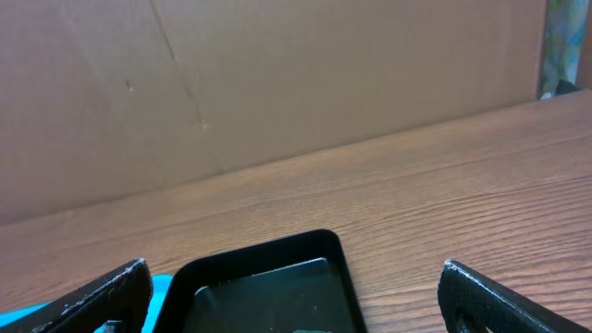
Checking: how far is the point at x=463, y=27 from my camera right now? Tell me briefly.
In camera coordinates, the point at x=463, y=27 has a depth of 524 millimeters.
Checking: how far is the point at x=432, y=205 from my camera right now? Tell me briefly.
In camera coordinates, the point at x=432, y=205 has a depth of 390 millimeters.
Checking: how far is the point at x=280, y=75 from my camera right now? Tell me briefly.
In camera coordinates, the point at x=280, y=75 has a depth of 556 millimeters.
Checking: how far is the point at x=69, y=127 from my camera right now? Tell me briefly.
In camera coordinates, the point at x=69, y=127 has a depth of 594 millimeters.
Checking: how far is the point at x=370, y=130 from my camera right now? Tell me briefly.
In camera coordinates, the point at x=370, y=130 has a depth of 613 millimeters.
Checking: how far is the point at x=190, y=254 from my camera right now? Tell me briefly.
In camera coordinates, the point at x=190, y=254 has a depth of 426 millimeters.
